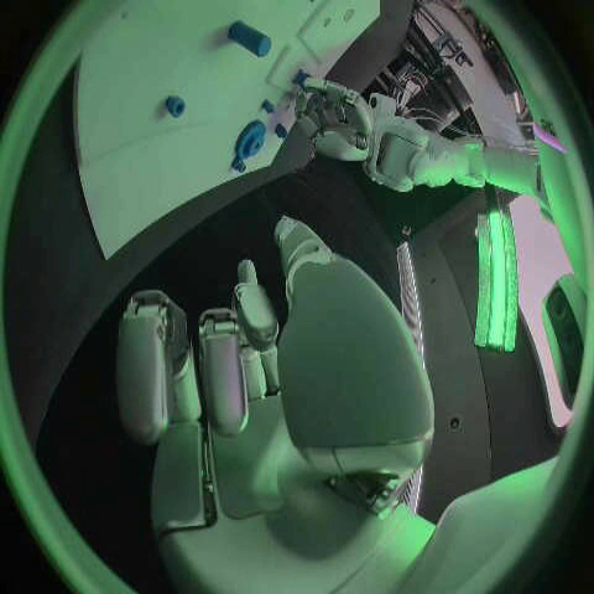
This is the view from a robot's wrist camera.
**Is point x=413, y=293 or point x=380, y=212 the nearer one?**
Point x=413, y=293

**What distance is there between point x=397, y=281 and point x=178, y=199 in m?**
About 2.50 meters

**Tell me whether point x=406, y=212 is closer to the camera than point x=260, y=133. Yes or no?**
No

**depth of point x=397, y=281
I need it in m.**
About 2.07 meters

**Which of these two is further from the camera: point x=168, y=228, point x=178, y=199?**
Point x=168, y=228

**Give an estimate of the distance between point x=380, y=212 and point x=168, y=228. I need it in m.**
About 2.76 meters

